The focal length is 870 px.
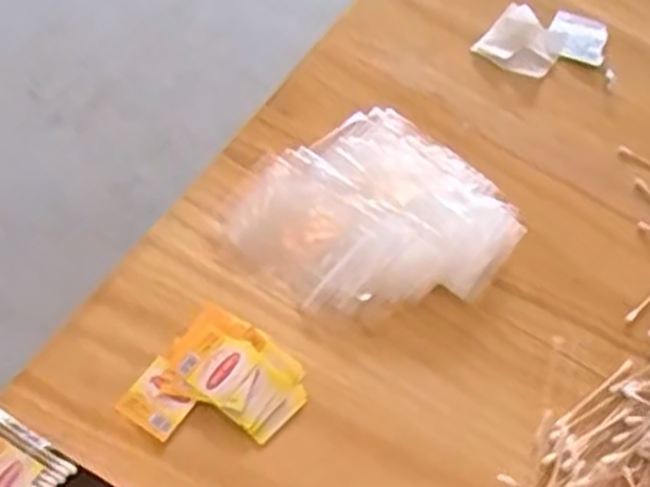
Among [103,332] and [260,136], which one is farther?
[260,136]

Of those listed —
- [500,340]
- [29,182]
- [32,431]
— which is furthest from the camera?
[29,182]

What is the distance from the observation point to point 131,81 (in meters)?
1.31

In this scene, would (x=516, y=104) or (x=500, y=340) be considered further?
(x=516, y=104)

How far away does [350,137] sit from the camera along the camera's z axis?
62.5cm

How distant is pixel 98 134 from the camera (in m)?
1.33

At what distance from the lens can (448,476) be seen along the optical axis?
52.0cm

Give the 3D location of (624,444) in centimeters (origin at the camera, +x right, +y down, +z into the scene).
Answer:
(18.0, 12.1, 52.9)

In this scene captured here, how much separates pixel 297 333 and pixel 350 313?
37 mm

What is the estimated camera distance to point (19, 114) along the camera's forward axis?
4.107 ft

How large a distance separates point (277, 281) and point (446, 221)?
11.8 cm

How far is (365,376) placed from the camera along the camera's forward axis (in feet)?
1.79

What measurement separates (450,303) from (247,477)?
17.2 centimetres

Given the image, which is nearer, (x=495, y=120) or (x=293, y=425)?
(x=293, y=425)

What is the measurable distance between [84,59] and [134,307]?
0.83 metres

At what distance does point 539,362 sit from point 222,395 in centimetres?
20.2

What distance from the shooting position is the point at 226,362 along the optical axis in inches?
20.92

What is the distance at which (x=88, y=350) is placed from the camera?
53.8cm

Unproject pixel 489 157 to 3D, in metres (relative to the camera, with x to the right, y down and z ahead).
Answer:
(0.121, -0.063, 0.645)

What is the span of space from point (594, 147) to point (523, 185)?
6.9 centimetres

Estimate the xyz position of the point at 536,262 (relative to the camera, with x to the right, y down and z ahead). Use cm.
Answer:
(14.5, 1.3, 60.2)

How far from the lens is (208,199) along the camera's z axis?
1.947 ft

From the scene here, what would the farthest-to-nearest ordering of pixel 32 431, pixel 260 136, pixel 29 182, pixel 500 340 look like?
pixel 29 182 > pixel 260 136 > pixel 500 340 > pixel 32 431
